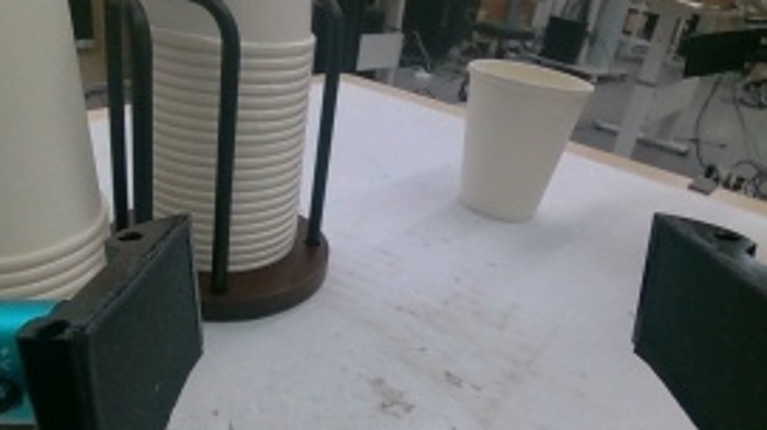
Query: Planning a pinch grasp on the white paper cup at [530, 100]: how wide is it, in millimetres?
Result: Best guess: 62mm.
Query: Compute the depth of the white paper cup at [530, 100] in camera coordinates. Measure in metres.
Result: It's roughly 0.359m from the lens.
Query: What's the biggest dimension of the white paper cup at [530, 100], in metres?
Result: 0.103m, roughly.
